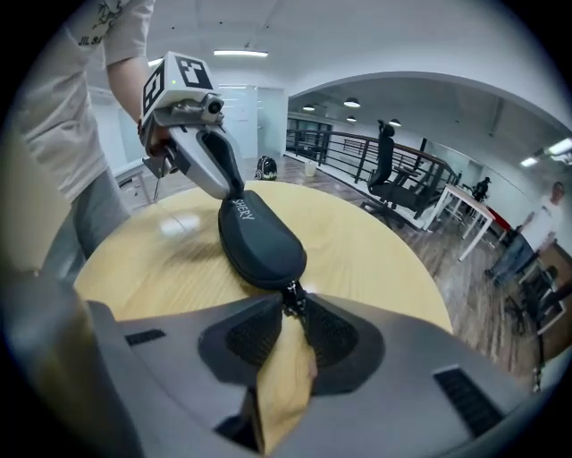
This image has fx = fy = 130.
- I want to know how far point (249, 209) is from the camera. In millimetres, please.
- 149mm.
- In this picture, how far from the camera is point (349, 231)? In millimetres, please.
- 230mm.
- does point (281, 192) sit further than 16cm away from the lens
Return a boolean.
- True
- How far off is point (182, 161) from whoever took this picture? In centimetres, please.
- 11cm.
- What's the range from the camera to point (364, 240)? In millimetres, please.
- 213mm.
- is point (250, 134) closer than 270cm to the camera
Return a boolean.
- False
